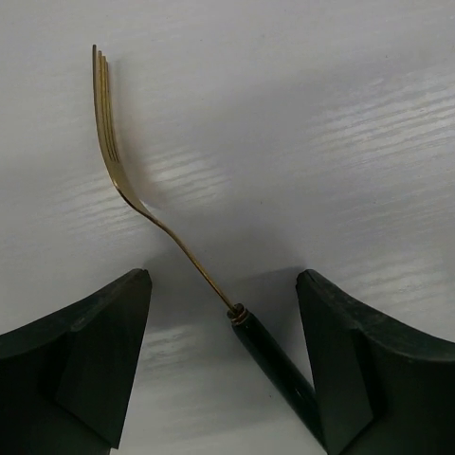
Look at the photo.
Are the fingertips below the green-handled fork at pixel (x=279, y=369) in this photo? No.
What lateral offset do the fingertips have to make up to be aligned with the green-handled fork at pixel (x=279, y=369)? Maybe 2.2 cm to the right.
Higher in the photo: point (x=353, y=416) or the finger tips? The finger tips are higher in the photo.
